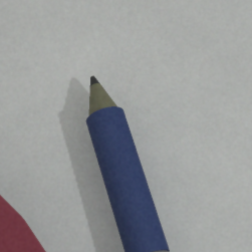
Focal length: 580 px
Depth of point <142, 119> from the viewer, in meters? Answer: Approx. 0.261 m
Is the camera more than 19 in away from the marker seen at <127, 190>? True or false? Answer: False
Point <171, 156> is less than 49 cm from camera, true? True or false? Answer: True
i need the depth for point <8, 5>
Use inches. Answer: Approx. 11.3 in
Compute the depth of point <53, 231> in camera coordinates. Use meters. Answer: Approx. 0.241 m
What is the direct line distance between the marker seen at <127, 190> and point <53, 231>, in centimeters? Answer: Approx. 3.8 cm
